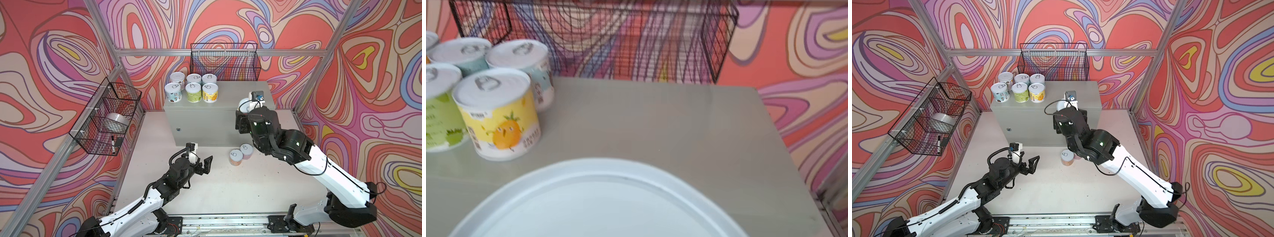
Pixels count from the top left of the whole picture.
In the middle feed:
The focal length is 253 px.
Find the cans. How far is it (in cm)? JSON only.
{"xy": [496, 114], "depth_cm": 24.0}
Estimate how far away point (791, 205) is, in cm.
22.2
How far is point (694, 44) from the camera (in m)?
0.510
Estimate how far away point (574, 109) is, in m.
0.335
